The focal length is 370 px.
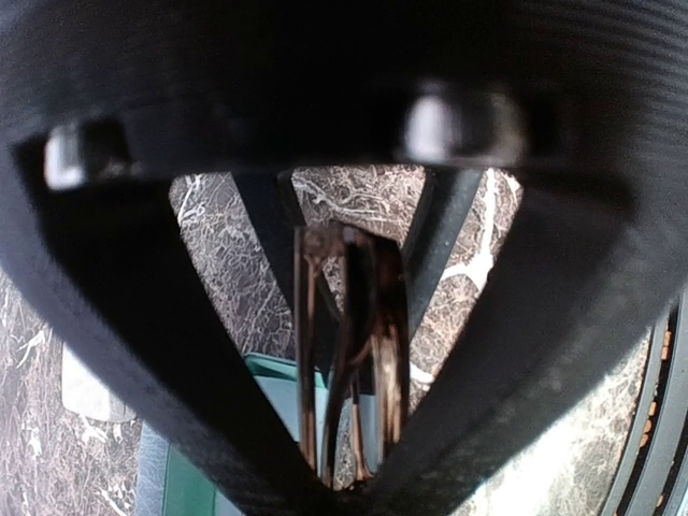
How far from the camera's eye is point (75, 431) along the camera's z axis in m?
0.253

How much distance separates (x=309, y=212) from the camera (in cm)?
23.7

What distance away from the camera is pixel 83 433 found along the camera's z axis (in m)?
0.250

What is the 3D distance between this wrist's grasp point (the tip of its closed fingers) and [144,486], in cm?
10.7

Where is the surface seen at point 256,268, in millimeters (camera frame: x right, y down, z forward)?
(-51, 6, 238)

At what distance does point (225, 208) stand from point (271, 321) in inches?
3.66

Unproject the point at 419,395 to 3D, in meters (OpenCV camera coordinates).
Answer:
(0.046, 0.073, 0.187)

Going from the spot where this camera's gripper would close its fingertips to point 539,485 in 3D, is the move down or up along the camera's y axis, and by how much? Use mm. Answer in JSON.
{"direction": "down", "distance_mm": 67}

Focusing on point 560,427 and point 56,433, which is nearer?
point 560,427

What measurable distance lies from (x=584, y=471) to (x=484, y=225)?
15.4 cm

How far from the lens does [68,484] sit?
24.3cm

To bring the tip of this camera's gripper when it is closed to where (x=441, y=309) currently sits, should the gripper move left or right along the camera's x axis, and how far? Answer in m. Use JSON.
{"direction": "right", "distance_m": 0.056}

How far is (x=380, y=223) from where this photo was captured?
0.219 meters

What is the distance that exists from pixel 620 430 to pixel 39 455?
0.497m

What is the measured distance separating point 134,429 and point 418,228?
0.266 m

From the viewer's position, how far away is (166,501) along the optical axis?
0.128 m

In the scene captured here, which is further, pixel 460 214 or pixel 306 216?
pixel 306 216

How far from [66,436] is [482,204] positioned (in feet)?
1.305

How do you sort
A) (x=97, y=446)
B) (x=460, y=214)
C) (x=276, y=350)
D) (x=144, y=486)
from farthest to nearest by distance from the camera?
1. (x=97, y=446)
2. (x=276, y=350)
3. (x=144, y=486)
4. (x=460, y=214)

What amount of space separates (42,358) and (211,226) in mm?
251

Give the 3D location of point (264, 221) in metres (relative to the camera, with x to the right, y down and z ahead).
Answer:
(-0.017, -0.009, 0.088)

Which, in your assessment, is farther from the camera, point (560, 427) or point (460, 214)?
point (560, 427)

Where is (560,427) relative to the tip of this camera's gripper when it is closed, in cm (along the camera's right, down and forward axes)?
(11.8, 3.6, 6.5)

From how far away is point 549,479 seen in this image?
15.1 centimetres

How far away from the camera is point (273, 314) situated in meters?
0.225

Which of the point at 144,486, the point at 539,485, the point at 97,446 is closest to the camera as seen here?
the point at 144,486

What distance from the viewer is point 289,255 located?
88 millimetres
